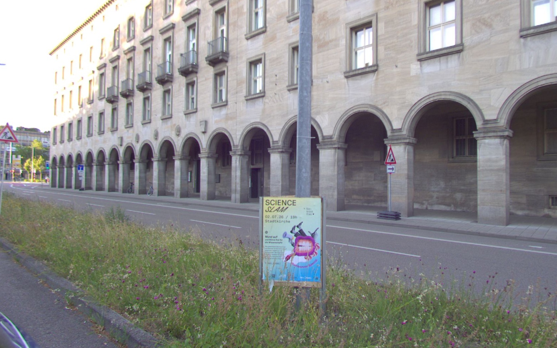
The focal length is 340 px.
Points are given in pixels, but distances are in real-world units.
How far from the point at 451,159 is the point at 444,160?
0.35m

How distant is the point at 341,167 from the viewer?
16984mm

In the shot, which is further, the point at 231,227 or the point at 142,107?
the point at 142,107

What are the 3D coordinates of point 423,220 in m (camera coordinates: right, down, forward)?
(5.70, 1.80, 13.25)

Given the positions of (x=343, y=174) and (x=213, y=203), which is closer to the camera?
(x=343, y=174)

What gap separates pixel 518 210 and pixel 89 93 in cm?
4436

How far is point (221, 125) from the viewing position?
2329cm

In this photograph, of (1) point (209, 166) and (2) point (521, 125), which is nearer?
(2) point (521, 125)

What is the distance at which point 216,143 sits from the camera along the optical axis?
24649 mm

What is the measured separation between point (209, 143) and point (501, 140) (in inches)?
705

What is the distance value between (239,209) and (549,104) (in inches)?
599

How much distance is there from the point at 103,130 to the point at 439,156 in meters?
36.2

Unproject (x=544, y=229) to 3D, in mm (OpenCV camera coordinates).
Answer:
(8718, 1781, 10874)

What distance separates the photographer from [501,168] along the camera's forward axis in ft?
38.9

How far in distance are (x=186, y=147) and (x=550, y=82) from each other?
23.0m

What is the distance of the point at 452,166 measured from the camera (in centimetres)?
1616

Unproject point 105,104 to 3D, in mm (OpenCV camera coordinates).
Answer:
(-18785, -7332, 37891)

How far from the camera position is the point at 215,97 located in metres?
24.1

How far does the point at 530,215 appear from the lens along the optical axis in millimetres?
13965

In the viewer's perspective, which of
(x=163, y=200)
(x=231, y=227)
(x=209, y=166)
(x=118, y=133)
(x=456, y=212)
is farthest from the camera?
(x=118, y=133)

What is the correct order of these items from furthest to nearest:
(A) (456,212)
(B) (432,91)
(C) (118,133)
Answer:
(C) (118,133) > (A) (456,212) > (B) (432,91)

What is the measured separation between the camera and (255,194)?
86.6 ft

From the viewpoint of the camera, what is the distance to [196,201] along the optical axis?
81.8ft
